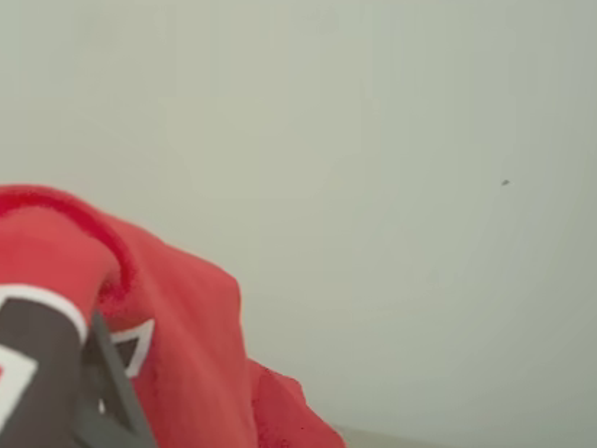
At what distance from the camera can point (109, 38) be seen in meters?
0.588

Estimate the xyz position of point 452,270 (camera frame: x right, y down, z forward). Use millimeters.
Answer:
(137, 45, 723)

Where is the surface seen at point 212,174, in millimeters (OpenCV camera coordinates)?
(-76, -45, 644)

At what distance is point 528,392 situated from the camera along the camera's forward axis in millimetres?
783

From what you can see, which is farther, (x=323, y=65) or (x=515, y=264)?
(x=515, y=264)

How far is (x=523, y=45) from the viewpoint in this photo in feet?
2.193

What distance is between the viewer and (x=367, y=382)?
2.437ft

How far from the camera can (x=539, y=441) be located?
2.642ft

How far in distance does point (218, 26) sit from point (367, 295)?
28.5 centimetres

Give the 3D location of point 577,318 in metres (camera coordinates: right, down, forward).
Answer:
(0.256, 0.093, 0.765)

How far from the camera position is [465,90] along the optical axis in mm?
670

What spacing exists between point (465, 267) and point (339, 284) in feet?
0.377

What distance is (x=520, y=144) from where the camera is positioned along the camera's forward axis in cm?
69.7

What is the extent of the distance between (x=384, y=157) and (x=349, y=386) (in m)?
0.231

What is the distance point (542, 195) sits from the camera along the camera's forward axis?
2.350 feet

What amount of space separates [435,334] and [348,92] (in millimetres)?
253

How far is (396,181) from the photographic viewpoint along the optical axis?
683mm

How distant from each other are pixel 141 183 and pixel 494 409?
430 millimetres

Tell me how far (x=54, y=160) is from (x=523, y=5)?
0.403 metres
